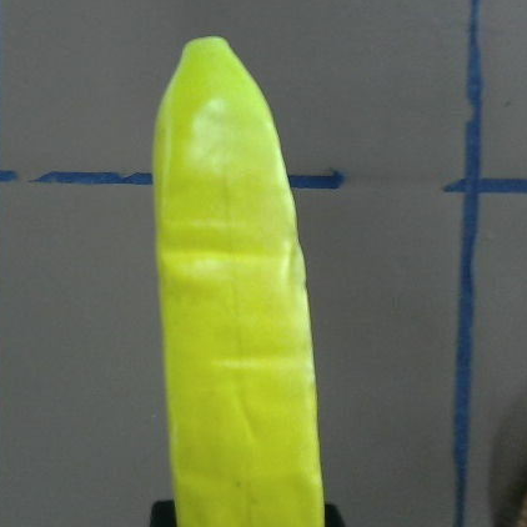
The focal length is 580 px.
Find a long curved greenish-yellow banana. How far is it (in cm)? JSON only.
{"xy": [231, 265], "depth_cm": 12.1}
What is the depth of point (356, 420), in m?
0.431
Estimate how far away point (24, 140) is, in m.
0.514
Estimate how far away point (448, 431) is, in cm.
41.2
